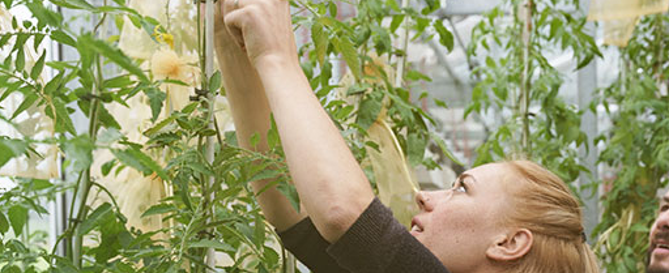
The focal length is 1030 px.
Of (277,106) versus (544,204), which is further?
(544,204)

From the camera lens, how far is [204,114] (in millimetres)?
1265

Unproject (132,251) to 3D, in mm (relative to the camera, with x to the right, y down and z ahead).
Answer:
(-219, 125, 1126)

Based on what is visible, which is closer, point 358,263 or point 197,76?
point 358,263

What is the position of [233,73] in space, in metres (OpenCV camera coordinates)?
(-0.13, -0.08, 1.32)

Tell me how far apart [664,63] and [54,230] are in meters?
1.88

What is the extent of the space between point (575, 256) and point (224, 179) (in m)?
0.52

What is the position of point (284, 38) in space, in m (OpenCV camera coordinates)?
(-0.05, -0.11, 1.14)

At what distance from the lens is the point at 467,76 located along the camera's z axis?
5472 mm

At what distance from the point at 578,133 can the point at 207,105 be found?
1.90 meters

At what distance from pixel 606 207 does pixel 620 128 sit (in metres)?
0.24

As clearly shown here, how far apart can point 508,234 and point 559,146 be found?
5.29 ft

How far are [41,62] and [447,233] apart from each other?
61cm

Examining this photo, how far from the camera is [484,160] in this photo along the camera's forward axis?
2812mm

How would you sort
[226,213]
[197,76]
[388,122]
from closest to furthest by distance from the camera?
1. [226,213]
2. [197,76]
3. [388,122]

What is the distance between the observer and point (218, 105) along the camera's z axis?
62.8 inches

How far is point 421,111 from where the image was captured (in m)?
1.93

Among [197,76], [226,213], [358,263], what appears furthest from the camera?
[197,76]

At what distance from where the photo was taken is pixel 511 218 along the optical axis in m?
1.40

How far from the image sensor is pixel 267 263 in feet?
4.44

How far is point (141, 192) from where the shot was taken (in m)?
1.78

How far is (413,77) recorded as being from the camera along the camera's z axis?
2.27 metres
